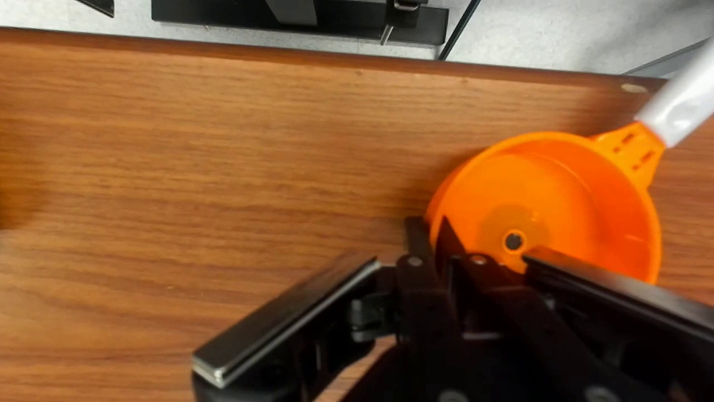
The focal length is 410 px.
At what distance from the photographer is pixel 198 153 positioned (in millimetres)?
173

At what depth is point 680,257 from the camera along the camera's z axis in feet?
0.611

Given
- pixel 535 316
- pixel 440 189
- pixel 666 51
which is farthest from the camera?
pixel 666 51

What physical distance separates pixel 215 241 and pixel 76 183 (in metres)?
0.062

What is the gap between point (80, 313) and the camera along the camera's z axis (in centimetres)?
18.2

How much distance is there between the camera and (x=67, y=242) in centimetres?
17.6

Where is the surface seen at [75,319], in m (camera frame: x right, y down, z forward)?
(-0.126, 0.052, 0.182)

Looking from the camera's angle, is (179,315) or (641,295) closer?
(641,295)

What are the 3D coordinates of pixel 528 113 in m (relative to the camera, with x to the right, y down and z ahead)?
(0.071, -0.038, 0.173)

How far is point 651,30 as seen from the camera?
2.899ft

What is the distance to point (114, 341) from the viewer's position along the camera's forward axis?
185 mm

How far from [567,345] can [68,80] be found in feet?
0.647

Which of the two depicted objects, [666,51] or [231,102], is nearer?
[231,102]

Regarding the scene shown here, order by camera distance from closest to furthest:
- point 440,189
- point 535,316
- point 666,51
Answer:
point 535,316 < point 440,189 < point 666,51

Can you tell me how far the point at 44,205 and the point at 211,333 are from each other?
0.089 m

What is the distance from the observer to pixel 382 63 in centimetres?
17.1

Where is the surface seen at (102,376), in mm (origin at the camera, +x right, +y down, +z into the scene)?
(-118, 80, 188)

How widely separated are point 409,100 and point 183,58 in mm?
94

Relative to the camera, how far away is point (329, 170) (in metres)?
0.176

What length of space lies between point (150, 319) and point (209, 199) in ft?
0.201

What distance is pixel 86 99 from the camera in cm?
16.8

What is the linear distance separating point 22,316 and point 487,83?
226mm
